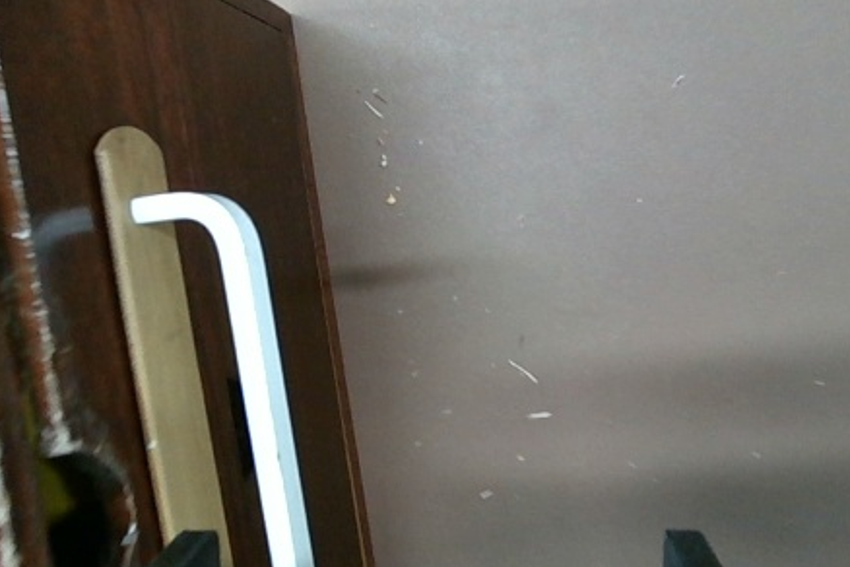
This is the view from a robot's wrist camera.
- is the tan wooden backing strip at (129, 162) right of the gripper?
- No.
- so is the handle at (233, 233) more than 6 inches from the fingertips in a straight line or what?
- No.
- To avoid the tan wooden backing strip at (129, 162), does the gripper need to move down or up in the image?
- Down.
